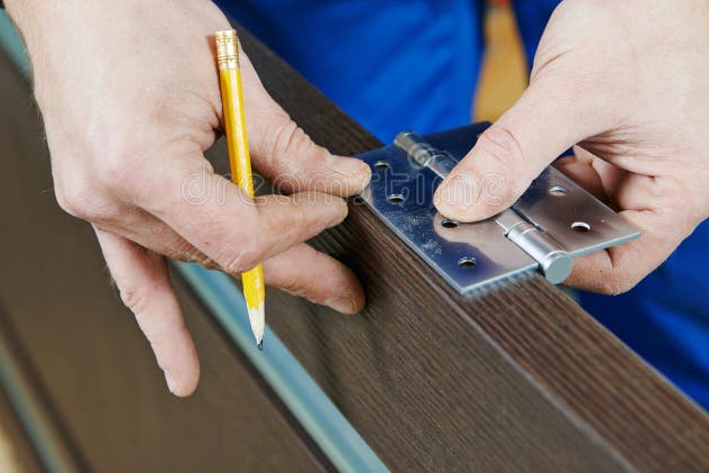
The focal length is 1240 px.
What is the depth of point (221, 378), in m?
0.544
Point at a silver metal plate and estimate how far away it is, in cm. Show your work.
Location: (485, 237)
Endpoints: (361, 194), (637, 235)
Span in pixels = √((637 - 361)² + (235 - 194)²) = 279 px
True span ≈ 10.0 cm
Distance = focal length · true span / span in pixels = 1240 · 10.0 / 279 = 44.4 cm
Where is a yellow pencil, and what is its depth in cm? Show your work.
Location: (239, 160)
Endpoints: (226, 32), (259, 348)
Span in pixels = √((259 - 226)² + (348 - 32)²) = 318 px
True span ≈ 11.5 cm
Distance = focal length · true span / span in pixels = 1240 · 11.5 / 318 = 44.8 cm
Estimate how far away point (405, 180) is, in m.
0.460
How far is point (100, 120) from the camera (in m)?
0.432
